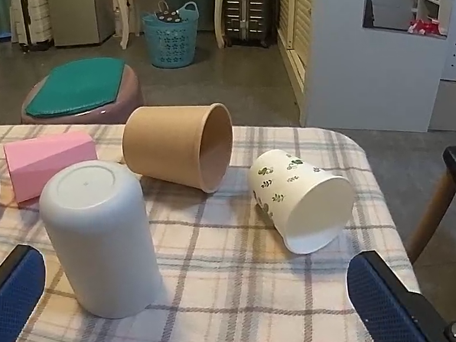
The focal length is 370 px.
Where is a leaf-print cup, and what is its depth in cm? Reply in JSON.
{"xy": [308, 202], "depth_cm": 26.2}
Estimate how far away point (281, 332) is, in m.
0.226
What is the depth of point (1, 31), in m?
3.023
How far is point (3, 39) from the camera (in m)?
3.015
